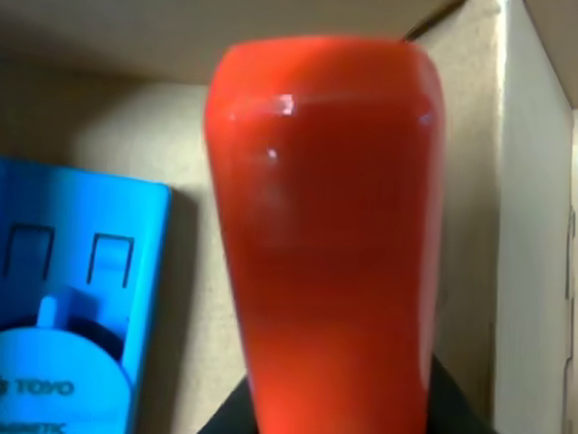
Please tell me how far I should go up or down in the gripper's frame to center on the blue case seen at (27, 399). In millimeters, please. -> 26 mm down
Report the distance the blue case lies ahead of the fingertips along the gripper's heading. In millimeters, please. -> 19 mm
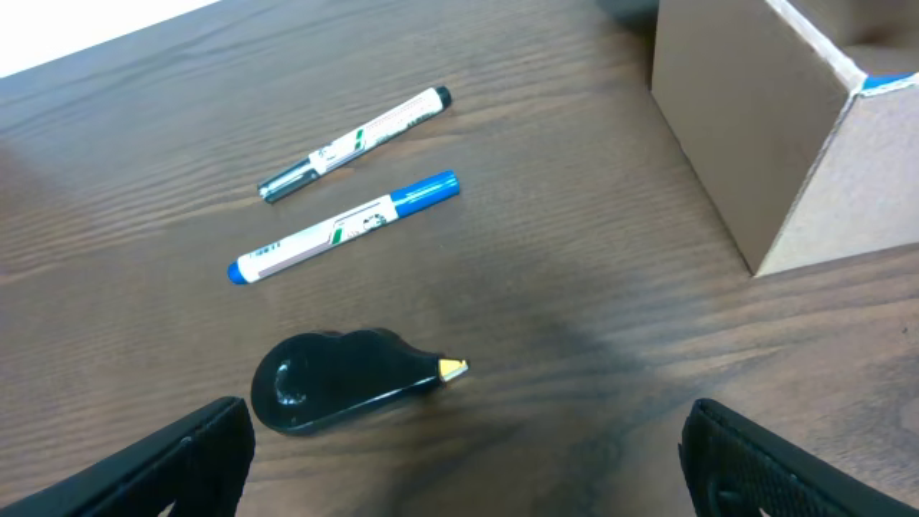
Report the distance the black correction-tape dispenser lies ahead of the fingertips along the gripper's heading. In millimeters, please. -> 90 mm
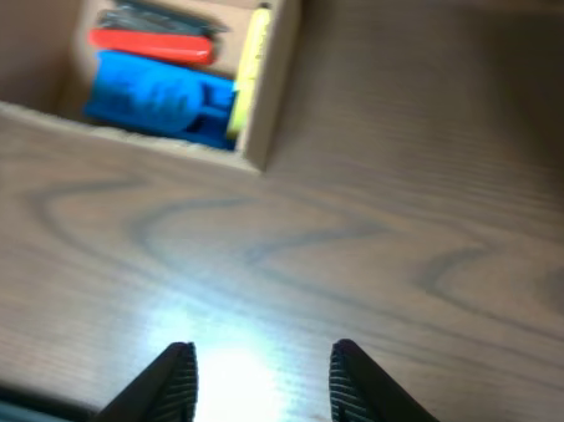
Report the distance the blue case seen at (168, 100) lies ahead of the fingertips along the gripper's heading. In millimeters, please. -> 245 mm
